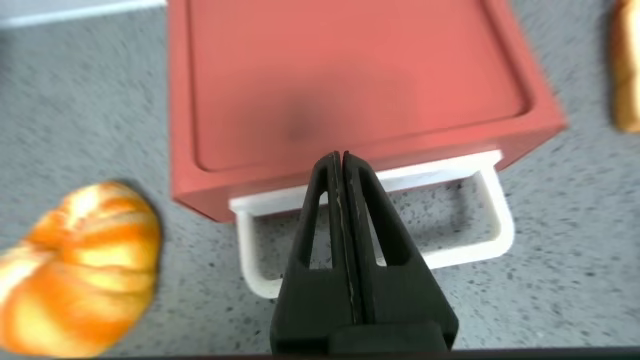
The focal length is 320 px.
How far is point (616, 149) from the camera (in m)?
0.228
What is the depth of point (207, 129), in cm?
16.7
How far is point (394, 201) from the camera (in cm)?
22.5
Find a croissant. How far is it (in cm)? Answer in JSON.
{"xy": [86, 265], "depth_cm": 17.7}
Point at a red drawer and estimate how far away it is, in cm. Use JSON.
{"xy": [349, 90], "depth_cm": 17.0}
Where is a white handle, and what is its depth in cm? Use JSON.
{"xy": [496, 216], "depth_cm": 17.5}
